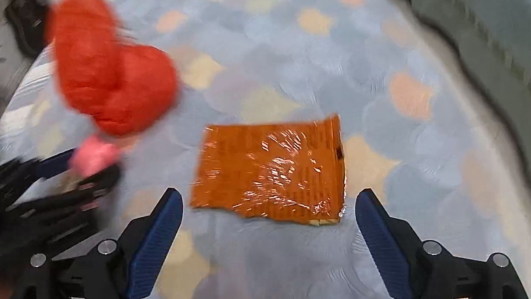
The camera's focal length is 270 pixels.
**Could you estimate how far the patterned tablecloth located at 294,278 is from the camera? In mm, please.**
143 millimeters

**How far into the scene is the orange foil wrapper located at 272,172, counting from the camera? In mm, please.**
185 millimeters

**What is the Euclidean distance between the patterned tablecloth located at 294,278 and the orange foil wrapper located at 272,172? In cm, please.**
7.4 centimeters

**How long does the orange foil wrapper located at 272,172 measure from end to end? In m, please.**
0.108 meters

